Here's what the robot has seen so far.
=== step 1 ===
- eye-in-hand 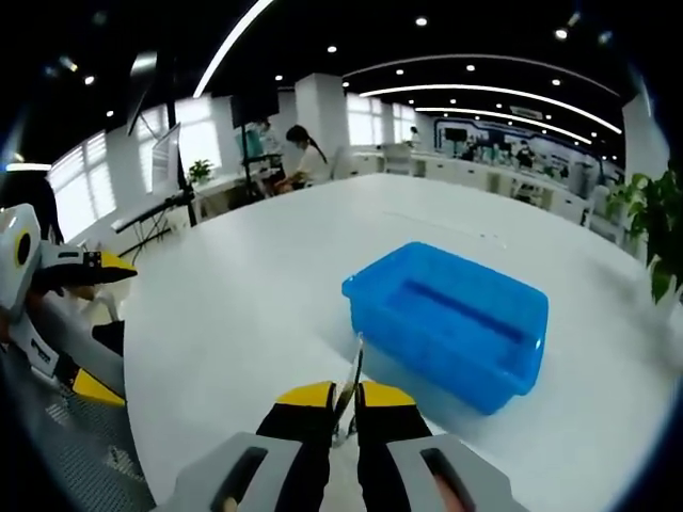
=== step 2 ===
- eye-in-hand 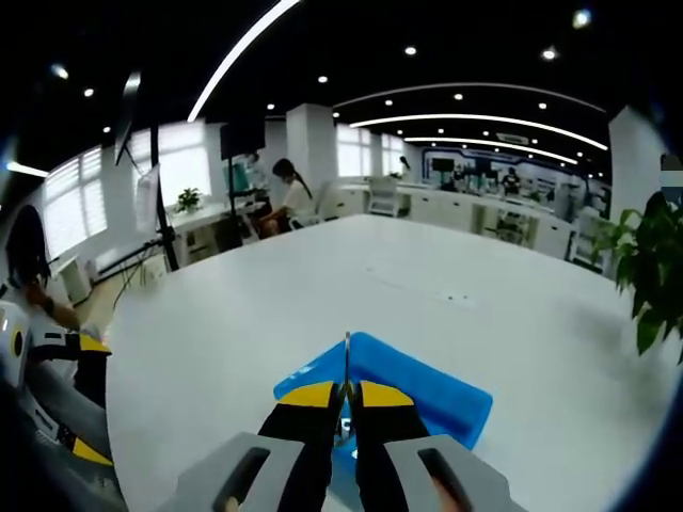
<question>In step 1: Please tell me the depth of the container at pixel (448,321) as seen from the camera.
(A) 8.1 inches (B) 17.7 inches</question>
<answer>(A)</answer>
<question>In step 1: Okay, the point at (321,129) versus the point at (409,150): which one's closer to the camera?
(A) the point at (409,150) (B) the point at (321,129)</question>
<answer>(A)</answer>
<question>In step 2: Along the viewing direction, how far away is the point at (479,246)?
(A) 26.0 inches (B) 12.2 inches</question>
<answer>(A)</answer>
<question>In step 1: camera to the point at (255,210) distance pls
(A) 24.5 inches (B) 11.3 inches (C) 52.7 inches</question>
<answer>(A)</answer>
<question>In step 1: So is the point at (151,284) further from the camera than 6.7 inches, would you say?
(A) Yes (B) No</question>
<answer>(A)</answer>
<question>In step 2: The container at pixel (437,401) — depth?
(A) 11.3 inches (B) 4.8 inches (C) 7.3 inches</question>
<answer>(C)</answer>
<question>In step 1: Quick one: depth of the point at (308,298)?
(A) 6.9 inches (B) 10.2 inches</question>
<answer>(B)</answer>
